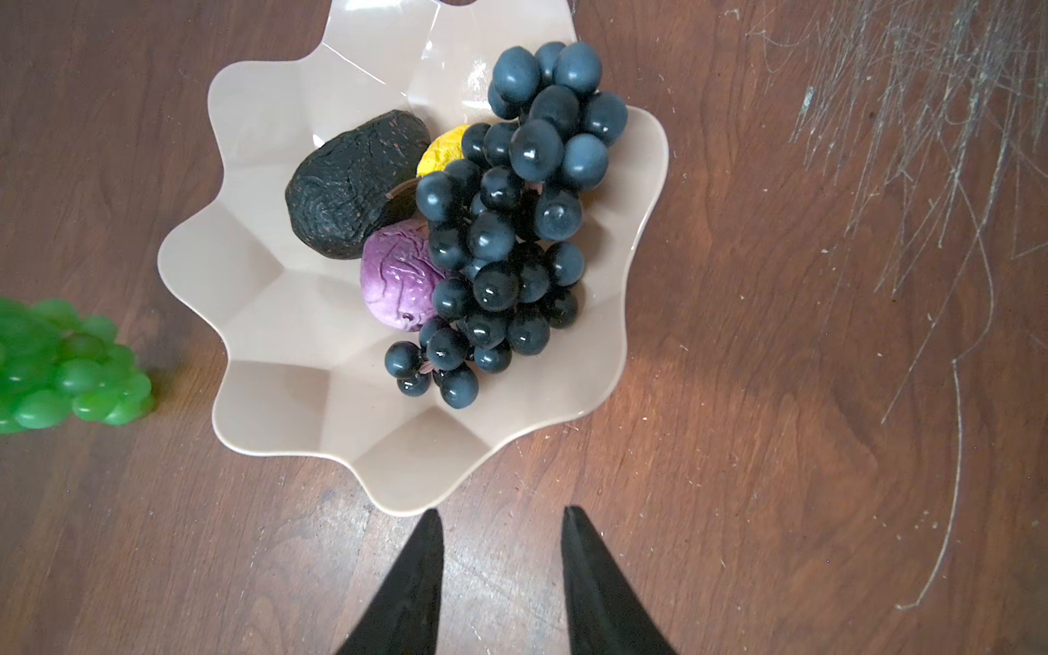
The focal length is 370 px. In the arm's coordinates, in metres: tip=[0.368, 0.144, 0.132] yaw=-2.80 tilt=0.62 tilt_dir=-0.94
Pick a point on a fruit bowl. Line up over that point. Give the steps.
Fruit bowl: at (284, 391)
Going straight down, the gripper lands at: (540, 439)
Gap right in the picture ≈ -0.136 m
Gap up in the picture ≈ 0.027 m
Picture right, in the arm's axes = (cos(yaw), sin(yaw)) = (cos(-2.80), sin(-2.80)) = (-0.942, -0.335)
Picture up, in the arm's axes = (-sin(yaw), cos(yaw)) = (0.335, -0.942)
Move = gap right * picture right + gap up * picture up = -0.136 * (-0.942, -0.335) + 0.027 * (0.335, -0.942) = (0.137, 0.020) m
Target = tip + move = (0.368, 0.144) + (0.137, 0.020) = (0.505, 0.164) m
Distance to move = sqrt(0.137^2 + 0.020^2) = 0.138 m
Lined up before the move (within 0.02 m)? 0.138 >= 0.02, so no
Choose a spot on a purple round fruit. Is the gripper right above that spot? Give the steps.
Purple round fruit: at (397, 277)
Going straight down, the gripper lands at: (540, 439)
Gap right in the picture ≈ -0.062 m
Gap up in the picture ≈ 0.079 m
Picture right, in the arm's axes = (cos(yaw), sin(yaw)) = (cos(-2.80), sin(-2.80)) = (-0.942, -0.335)
Picture up, in the arm's axes = (-sin(yaw), cos(yaw)) = (0.335, -0.942)
Move = gap right * picture right + gap up * picture up = -0.062 * (-0.942, -0.335) + 0.079 * (0.335, -0.942) = (0.085, -0.054) m
Target = tip + move = (0.368, 0.144) + (0.085, -0.054) = (0.453, 0.090) m
Distance to move = sqrt(0.085^2 + (-0.054)^2) = 0.101 m
Lined up (within 0.02 m)? 0.101 >= 0.02, so no
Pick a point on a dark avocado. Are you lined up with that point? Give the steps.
Dark avocado: at (353, 184)
Going straight down, the gripper lands at: (540, 439)
Gap right in the picture ≈ -0.088 m
Gap up in the picture ≈ 0.126 m
Picture right, in the arm's axes = (cos(yaw), sin(yaw)) = (cos(-2.80), sin(-2.80)) = (-0.942, -0.335)
Picture up, in the arm's axes = (-sin(yaw), cos(yaw)) = (0.335, -0.942)
Move = gap right * picture right + gap up * picture up = -0.088 * (-0.942, -0.335) + 0.126 * (0.335, -0.942) = (0.125, -0.089) m
Target = tip + move = (0.368, 0.144) + (0.125, -0.089) = (0.493, 0.055) m
Distance to move = sqrt(0.125^2 + (-0.089)^2) = 0.153 m
Lined up (within 0.02 m)? 0.153 >= 0.02, so no
